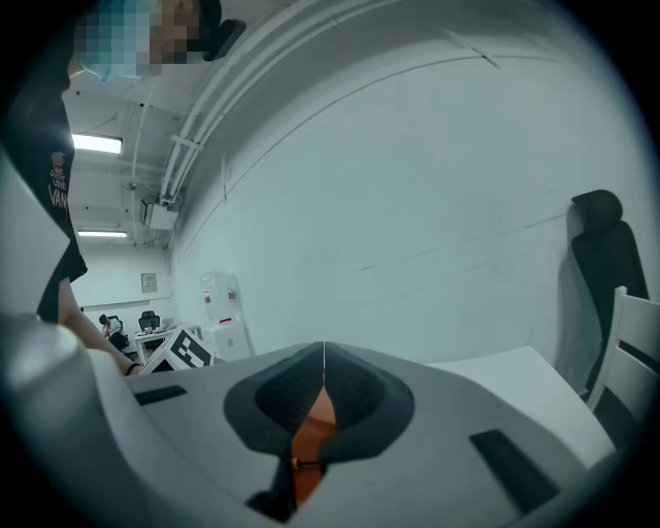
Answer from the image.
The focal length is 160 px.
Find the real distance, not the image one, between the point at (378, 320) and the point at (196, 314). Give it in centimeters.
259.4 cm.
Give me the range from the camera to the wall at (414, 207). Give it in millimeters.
571 mm.
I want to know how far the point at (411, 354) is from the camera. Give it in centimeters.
56.7 cm.
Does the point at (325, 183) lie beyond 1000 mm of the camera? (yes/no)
No.
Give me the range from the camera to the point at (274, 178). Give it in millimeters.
972 mm.
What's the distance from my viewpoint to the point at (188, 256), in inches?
80.6 in.
